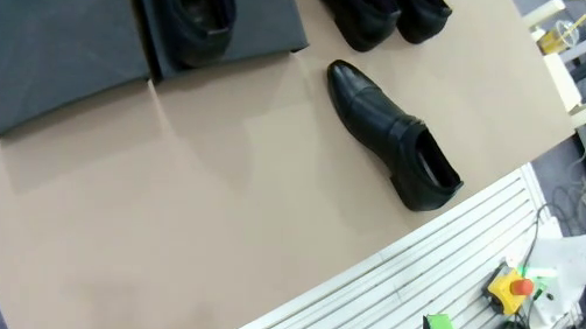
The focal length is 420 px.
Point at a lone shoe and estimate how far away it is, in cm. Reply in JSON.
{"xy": [393, 133], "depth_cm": 58.0}
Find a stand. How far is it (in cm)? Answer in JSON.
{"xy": [49, 27], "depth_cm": 41.6}
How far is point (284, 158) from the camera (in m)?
0.598
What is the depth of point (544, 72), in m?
0.876
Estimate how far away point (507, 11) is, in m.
0.861
